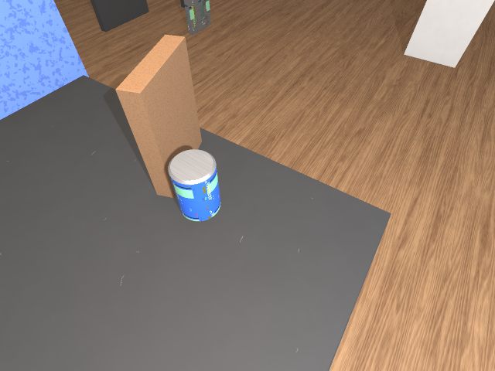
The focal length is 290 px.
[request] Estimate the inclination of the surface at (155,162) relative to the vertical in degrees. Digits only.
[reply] 0
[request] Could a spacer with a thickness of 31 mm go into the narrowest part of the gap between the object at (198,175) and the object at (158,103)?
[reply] No.
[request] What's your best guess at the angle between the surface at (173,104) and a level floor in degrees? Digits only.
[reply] 90
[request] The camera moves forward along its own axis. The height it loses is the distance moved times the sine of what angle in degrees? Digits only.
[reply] 51
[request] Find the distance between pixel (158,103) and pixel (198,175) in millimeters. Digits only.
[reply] 117
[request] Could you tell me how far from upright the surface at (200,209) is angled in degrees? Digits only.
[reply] 0
